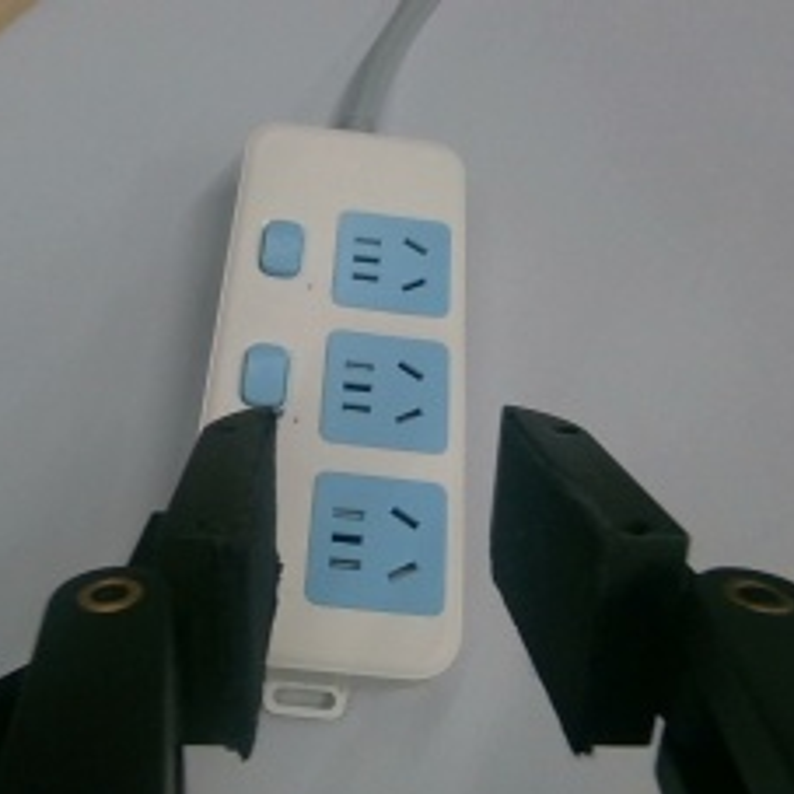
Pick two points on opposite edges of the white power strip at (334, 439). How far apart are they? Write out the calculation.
Real size ~ 17.3 cm
Opposite edges: (334, 131), (334, 715)
Apparent size = 715 - 131 = 584 px
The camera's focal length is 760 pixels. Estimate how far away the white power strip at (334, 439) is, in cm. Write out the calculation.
Distance from the camera = focal length * real size / apparent size = 760 * 17.3 / 584 = 22.5 cm
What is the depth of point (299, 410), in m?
0.201
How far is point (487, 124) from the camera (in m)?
0.287
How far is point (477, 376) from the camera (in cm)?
24.4
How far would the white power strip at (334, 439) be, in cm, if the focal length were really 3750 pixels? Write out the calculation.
Distance from the camera = focal length * real size / apparent size = 3750 * 17.3 / 584 = 111.1 cm
